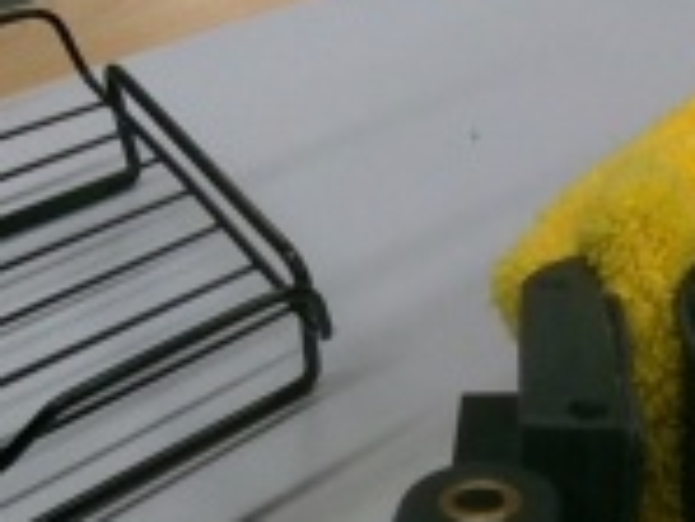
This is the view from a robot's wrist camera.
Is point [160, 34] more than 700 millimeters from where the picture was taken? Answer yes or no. No
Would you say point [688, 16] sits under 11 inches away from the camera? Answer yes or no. No
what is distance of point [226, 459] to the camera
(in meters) 0.257 meters
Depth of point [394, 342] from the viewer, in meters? 0.280 meters
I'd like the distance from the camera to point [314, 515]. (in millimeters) 242 millimeters
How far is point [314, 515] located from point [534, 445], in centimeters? 17.5 centimeters
